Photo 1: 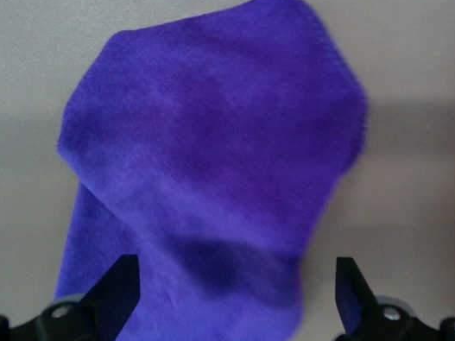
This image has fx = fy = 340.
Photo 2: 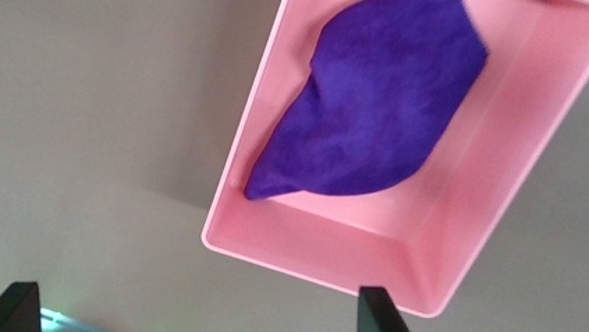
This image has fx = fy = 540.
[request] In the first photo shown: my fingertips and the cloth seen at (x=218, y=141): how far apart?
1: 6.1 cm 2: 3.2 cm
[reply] 1
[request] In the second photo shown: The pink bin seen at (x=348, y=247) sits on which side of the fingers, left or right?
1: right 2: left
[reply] 1
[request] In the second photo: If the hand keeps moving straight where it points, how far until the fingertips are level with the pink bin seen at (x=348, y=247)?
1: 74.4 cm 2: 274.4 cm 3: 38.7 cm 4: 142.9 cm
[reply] 3
